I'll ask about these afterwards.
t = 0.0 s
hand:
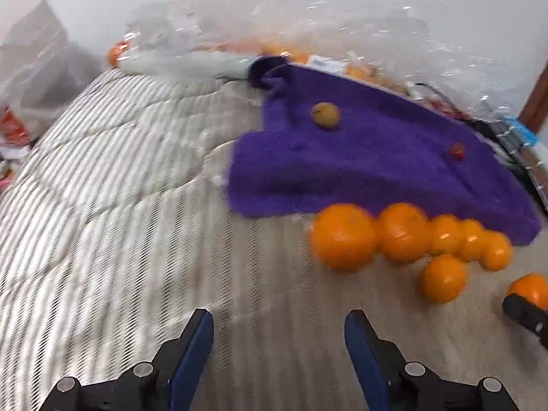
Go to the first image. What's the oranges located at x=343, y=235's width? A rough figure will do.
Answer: 42 mm.
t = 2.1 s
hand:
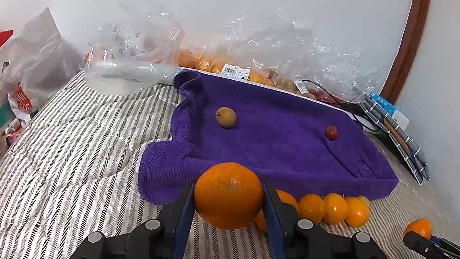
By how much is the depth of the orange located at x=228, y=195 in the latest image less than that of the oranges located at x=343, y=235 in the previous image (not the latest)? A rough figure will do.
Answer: 47 mm.
